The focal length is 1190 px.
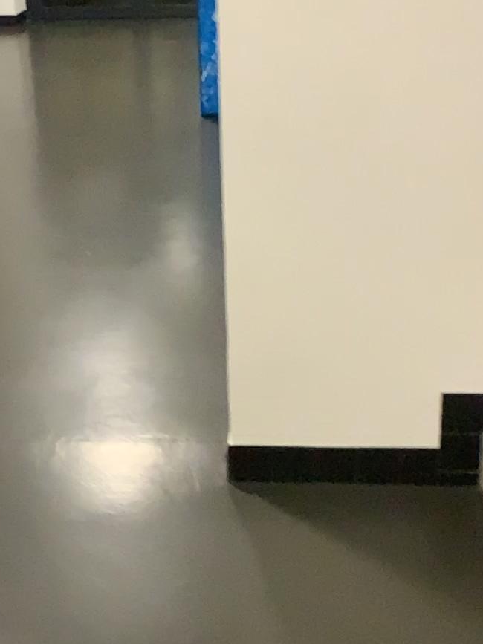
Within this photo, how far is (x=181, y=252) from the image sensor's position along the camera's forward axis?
436cm

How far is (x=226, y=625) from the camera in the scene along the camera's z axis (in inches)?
90.2

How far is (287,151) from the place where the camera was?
97.0 inches

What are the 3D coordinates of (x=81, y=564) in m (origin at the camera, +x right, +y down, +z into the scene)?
(-0.34, 0.51, 2.50)

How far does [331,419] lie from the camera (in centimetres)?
270

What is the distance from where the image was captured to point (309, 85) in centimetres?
241

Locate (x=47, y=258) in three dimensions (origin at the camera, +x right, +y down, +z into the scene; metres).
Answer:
(-0.70, -0.23, 4.30)

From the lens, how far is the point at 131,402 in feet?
10.5

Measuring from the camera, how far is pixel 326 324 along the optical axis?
2.61 metres

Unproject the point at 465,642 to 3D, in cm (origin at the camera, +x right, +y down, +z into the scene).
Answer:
(42, 60, 223)

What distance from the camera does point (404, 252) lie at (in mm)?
2536

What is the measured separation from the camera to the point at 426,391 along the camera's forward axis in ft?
8.74
